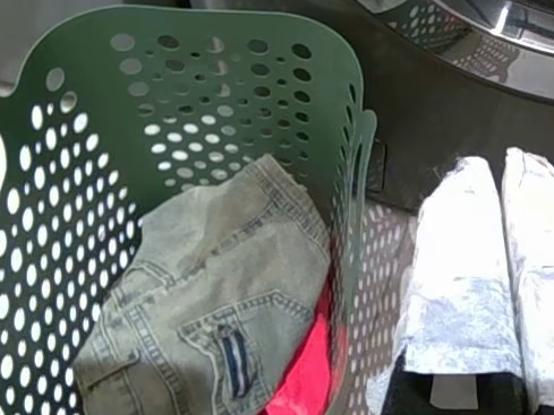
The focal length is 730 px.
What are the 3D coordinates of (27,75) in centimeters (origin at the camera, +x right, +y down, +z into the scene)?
(-18.8, -10.4, 63.2)

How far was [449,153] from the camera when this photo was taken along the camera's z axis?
0.744 meters

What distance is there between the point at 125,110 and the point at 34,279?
189mm

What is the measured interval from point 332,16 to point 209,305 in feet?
0.911

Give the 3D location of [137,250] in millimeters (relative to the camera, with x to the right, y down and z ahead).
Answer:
(-142, 45, 842)

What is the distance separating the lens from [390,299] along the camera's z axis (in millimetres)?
832

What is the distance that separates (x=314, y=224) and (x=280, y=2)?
0.212 meters

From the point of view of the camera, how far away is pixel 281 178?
28.74 inches

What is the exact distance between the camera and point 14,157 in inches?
24.39

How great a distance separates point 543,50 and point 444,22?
8.1 centimetres

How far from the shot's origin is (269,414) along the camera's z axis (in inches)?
27.02

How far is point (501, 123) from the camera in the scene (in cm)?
66.4

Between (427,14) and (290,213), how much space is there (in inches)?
9.74

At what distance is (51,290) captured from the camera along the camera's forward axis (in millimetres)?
675

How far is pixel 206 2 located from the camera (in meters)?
0.724

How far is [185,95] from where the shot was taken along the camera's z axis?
740 mm

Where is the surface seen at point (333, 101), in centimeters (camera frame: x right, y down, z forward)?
(5.5, -10.0, 69.7)
